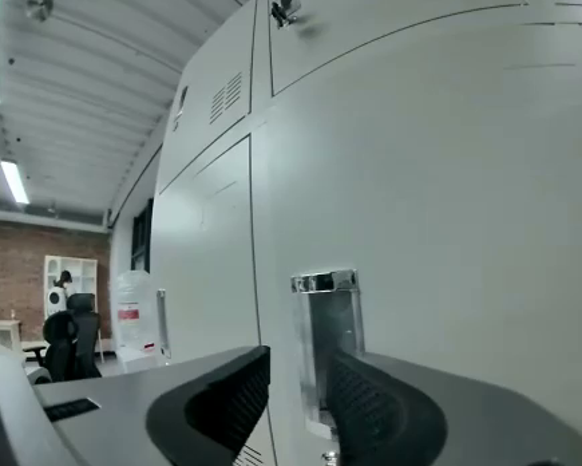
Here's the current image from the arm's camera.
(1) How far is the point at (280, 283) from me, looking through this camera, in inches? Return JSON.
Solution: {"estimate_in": 5.9}
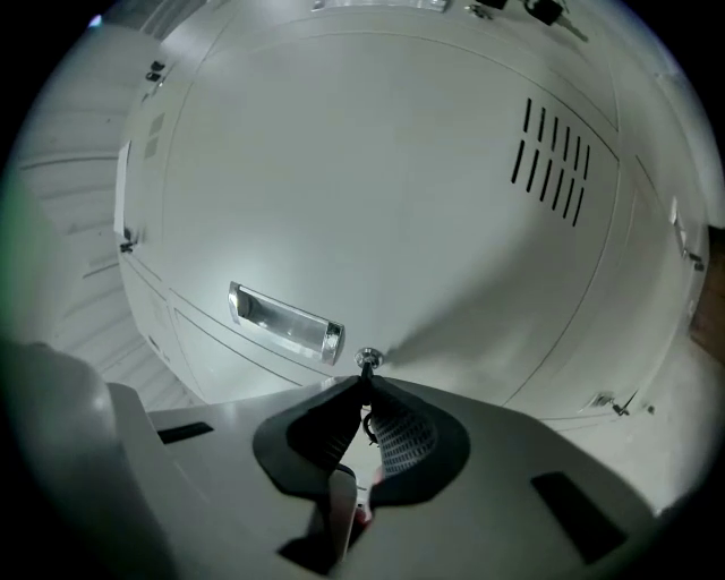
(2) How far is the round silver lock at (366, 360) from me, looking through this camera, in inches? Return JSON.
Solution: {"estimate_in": 4.9}
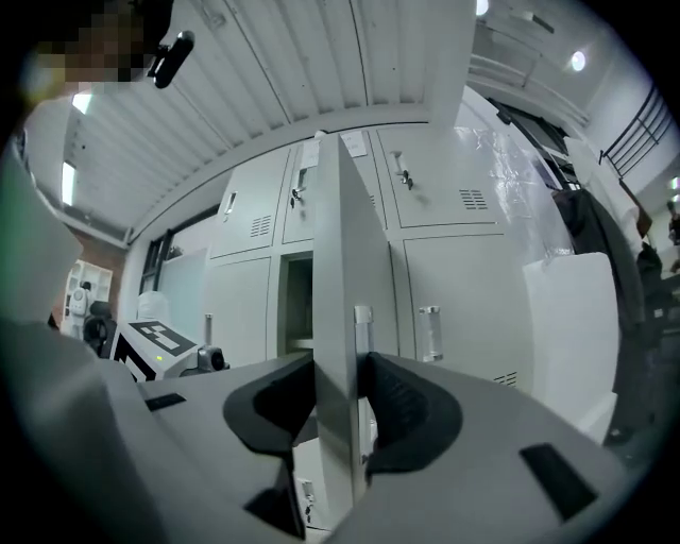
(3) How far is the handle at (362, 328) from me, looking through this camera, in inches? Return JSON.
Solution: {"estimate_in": 4.0}
